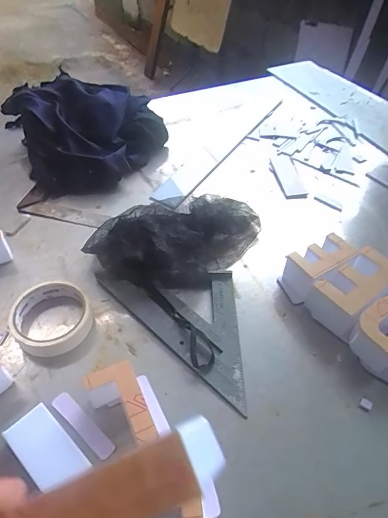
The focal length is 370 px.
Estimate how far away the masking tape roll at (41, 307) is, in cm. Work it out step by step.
Edges: (8, 319), (93, 319)
Actual span ≈ 9.9 cm
Span in the image = 93 - 8 = 85 px
Distance = focal length · actual span / span in the image = 370 · 9.9 / 85 = 43.1 cm
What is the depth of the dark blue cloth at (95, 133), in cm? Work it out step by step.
Edges: (5, 128), (166, 128)
Actual span ≈ 28.8 cm
Span in the image = 166 - 5 = 161 px
Distance = focal length · actual span / span in the image = 370 · 28.8 / 161 = 66.2 cm
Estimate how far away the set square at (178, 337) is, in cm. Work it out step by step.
Edges: (95, 273), (247, 411)
Actual span ≈ 23.9 cm
Span in the image = √((247 - 95)² + (411 - 273)²) = 205 px
Distance = focal length · actual span / span in the image = 370 · 23.9 / 205 = 43.1 cm
